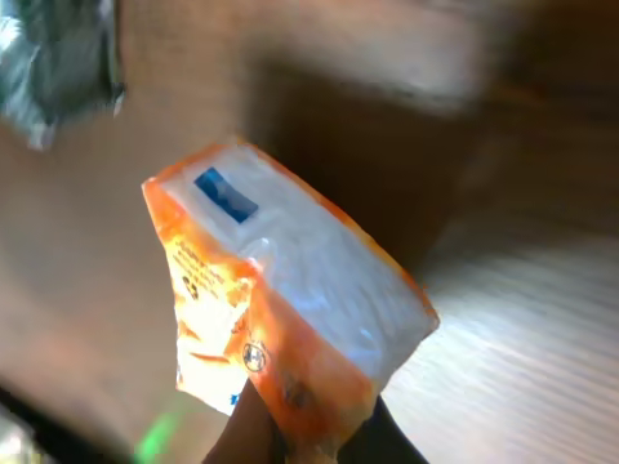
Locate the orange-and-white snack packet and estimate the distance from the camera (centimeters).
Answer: <275, 297>, 6.6 centimetres
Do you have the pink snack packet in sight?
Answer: no
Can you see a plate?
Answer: no
